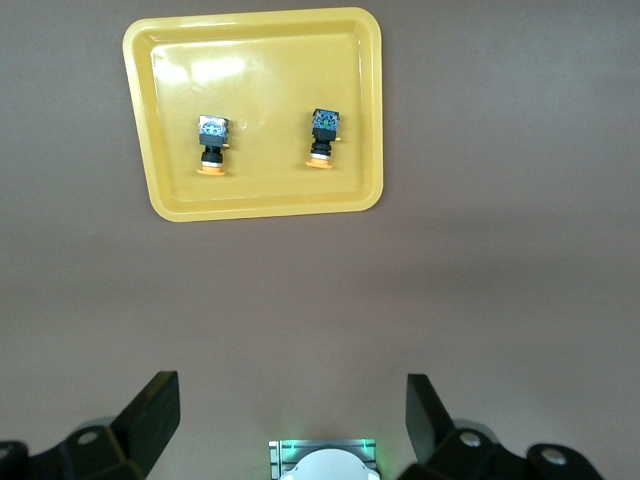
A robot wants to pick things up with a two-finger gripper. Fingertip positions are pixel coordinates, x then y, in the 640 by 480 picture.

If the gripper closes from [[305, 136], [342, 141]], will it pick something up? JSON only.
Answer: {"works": true}

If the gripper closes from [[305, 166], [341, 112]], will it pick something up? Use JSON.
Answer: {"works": true}

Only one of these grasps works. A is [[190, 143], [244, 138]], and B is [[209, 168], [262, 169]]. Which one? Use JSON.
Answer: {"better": "A", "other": "finger_hits_object"}

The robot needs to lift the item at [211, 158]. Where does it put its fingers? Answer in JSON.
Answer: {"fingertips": [[196, 143], [236, 147]]}

